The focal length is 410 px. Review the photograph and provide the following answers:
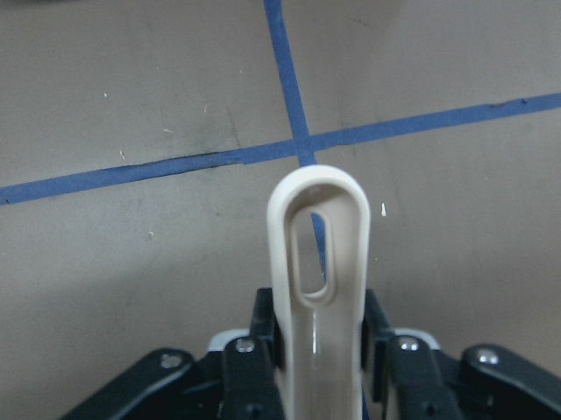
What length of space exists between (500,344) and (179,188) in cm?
21.2

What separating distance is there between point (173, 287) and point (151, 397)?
5.67 inches

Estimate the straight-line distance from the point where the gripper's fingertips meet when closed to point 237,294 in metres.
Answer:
0.085

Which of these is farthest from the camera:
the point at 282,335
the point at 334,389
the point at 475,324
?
the point at 475,324

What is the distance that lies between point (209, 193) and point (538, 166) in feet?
0.671

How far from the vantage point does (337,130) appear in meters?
0.247

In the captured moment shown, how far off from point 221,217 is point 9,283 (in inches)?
4.74

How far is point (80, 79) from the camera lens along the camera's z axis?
0.236m

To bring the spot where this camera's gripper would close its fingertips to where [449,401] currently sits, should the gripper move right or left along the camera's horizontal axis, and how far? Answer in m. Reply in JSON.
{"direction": "right", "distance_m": 0.020}

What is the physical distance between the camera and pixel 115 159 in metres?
0.234

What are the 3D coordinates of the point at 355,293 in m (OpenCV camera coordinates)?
(0.023, 0.029, 0.139)

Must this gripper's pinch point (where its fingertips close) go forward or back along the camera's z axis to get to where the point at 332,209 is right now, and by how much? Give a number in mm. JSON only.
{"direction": "back", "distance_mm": 22}

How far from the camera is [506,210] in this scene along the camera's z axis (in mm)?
252

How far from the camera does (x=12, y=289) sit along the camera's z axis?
0.223m

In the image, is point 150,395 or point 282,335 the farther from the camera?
point 282,335

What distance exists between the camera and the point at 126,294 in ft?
0.749

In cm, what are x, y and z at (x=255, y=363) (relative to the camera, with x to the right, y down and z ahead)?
(-0.8, 3.8, 10.1)

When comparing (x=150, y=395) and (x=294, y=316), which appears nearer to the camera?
(x=150, y=395)

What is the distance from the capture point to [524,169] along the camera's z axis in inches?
10.05

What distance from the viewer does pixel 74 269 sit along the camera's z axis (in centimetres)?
22.7

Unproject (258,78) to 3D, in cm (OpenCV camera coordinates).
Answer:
(-1.8, -7.8, 24.5)

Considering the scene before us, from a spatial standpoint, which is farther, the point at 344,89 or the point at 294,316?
the point at 344,89

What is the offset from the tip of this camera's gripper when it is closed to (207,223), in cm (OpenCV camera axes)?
(-5.7, -3.0, 7.6)

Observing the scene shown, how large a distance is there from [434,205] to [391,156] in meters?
0.040

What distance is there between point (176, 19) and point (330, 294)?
0.628 feet

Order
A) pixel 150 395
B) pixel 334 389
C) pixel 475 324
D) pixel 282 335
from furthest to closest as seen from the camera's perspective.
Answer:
pixel 475 324 > pixel 334 389 > pixel 282 335 > pixel 150 395

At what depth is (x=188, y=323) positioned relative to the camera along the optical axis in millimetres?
230
